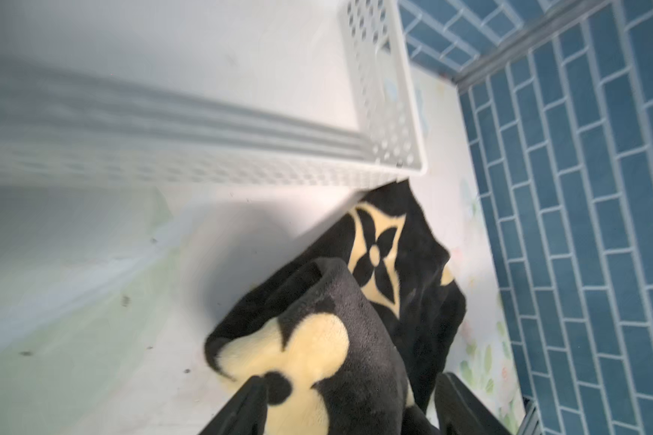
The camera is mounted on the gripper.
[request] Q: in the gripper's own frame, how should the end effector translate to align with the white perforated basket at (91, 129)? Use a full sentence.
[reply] Centering the claw on the white perforated basket at (91, 129) means moving it 6.9 inches to the left and 2.6 inches up.
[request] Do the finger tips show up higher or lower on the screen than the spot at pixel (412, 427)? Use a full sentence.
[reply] In the camera image, the finger tips appear higher than the spot at pixel (412, 427).
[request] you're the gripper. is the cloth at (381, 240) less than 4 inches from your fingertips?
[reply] No.
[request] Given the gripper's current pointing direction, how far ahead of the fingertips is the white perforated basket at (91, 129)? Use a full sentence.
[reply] Moving straight along its axis, the tool tip reaches the level of the white perforated basket at (91, 129) after 4.6 inches.
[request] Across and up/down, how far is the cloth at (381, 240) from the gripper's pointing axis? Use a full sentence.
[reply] The alignment correction needed for the cloth at (381, 240) in gripper coordinates is 1.2 inches to the right and 2.4 inches down.
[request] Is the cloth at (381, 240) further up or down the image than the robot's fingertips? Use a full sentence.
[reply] In the image, the cloth at (381, 240) appears further up.
